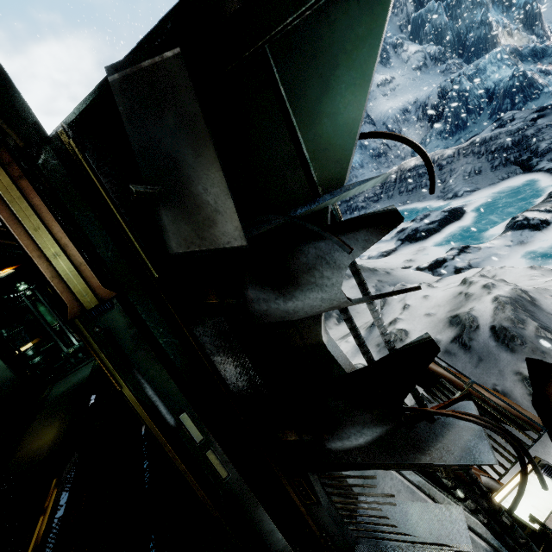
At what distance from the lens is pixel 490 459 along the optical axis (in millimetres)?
1079

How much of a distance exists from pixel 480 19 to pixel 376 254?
126 ft

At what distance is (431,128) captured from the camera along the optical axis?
938 inches

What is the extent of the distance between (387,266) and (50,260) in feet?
24.6

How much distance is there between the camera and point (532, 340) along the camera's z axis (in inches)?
102

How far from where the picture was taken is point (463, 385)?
2365 millimetres

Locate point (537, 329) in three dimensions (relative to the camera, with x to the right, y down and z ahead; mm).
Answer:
(2486, 512, 2621)

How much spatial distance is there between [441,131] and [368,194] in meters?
13.1

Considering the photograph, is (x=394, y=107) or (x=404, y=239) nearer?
(x=404, y=239)

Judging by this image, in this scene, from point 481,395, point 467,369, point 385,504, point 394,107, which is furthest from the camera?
point 394,107

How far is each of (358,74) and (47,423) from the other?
32.0 feet

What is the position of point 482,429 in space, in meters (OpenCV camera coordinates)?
(0.89, 0.66, 1.19)

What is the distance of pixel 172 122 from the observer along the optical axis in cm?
86

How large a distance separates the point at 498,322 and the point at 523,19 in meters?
47.3

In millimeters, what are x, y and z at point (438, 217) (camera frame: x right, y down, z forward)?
(5242, -1877, 8898)

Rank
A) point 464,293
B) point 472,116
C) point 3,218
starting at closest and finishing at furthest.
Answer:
point 3,218
point 464,293
point 472,116

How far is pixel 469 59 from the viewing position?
30.8 meters

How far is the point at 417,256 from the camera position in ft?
25.1

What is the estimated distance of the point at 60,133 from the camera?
1.02 metres

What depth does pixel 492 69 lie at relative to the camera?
21.0 m

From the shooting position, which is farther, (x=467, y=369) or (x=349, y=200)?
(x=349, y=200)

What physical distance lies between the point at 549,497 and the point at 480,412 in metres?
0.59
